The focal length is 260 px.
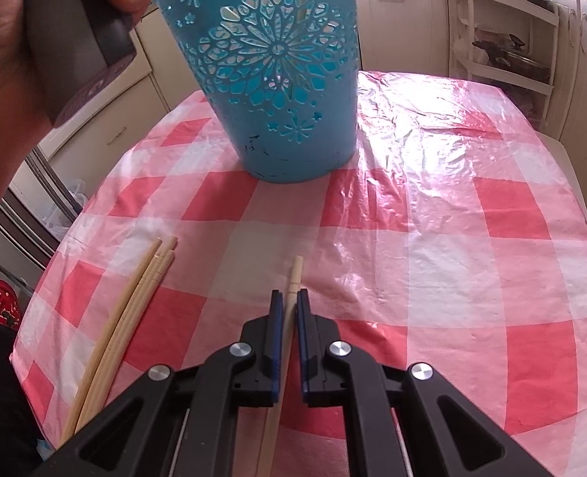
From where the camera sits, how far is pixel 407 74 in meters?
0.28

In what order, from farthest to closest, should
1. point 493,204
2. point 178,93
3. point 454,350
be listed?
point 178,93, point 493,204, point 454,350

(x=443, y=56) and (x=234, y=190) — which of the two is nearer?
(x=234, y=190)

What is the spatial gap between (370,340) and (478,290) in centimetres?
6.4

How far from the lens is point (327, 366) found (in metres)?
0.07

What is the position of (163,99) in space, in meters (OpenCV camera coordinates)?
(-0.746, -0.798, 1.209)

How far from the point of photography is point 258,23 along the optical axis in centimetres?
9.3

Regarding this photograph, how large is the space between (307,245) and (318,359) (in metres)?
0.08

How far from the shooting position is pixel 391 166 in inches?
7.01

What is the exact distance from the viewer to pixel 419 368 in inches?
2.51

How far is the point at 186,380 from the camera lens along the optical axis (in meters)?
0.07

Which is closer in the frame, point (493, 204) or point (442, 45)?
point (493, 204)

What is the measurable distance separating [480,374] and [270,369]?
9.5 centimetres

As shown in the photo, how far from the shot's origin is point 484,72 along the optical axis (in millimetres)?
521

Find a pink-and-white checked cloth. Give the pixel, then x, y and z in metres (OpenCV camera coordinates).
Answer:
[439,227], at (0.086, -0.006, 0.138)

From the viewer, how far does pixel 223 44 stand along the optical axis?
0.10 m

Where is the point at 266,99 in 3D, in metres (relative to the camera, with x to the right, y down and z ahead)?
(-0.015, -0.078, 0.132)

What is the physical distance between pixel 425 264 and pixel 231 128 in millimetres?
146
